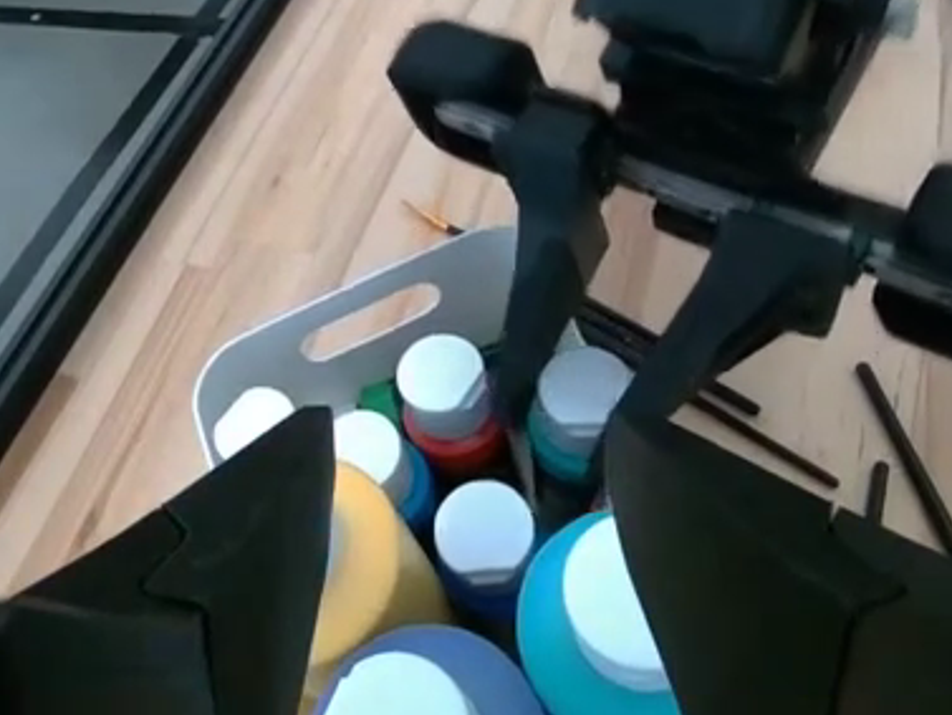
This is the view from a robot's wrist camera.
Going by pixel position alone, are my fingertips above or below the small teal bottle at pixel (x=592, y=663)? above
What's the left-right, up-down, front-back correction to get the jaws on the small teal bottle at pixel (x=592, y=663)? right: 25 mm, then down: 56 mm, then forward: 21 mm
